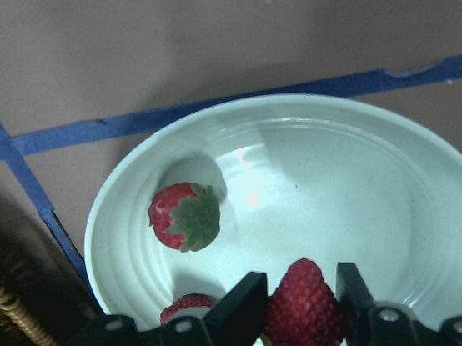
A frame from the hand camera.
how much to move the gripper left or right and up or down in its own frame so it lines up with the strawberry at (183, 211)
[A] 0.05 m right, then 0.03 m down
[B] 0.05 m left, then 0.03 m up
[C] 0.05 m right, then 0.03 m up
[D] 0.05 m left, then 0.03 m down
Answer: [B] 0.05 m left, then 0.03 m up
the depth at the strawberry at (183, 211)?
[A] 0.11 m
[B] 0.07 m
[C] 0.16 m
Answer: [C] 0.16 m
